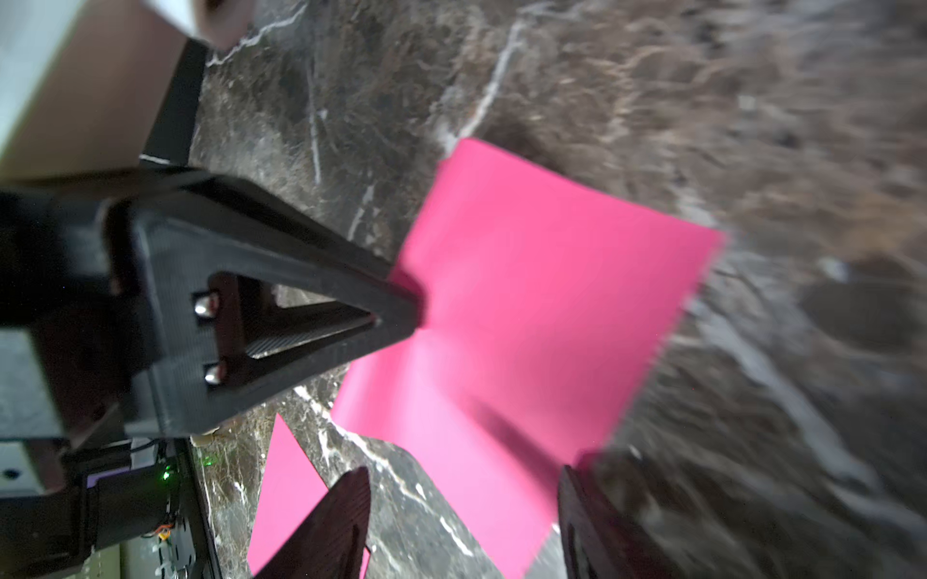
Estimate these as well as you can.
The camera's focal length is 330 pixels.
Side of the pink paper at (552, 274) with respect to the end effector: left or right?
It's right for the pink paper at (552, 274).
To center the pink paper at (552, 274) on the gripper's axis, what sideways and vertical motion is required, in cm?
Go 2.9 centimeters right and 4.7 centimeters up.
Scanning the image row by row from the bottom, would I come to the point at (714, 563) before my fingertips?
Yes.
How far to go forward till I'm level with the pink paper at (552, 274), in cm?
Around 3.5 centimeters to go.
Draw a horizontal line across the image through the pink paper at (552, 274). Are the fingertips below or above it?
In the image, the fingertips are below the pink paper at (552, 274).
